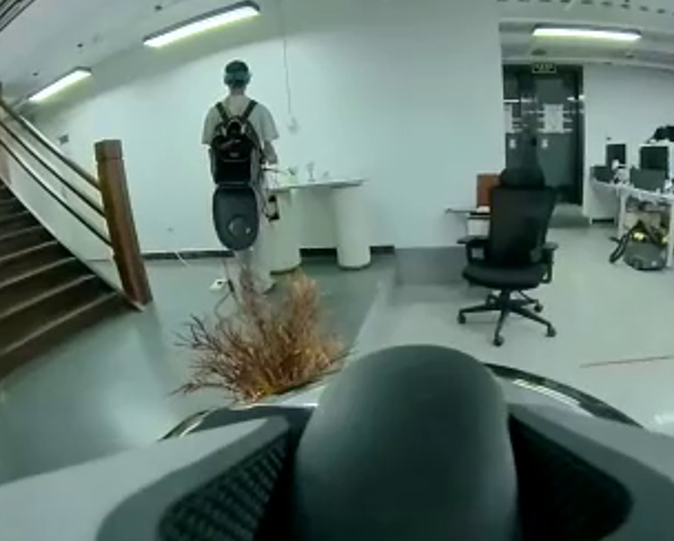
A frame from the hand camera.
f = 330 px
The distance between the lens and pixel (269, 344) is 1.4 feet.
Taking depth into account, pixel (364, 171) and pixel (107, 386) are 8.4 feet apart.
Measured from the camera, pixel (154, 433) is 4.2 feet away.
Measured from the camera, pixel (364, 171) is 9.9 feet away.
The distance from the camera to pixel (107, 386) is 5.2 feet.
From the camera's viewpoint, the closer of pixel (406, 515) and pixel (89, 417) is pixel (406, 515).
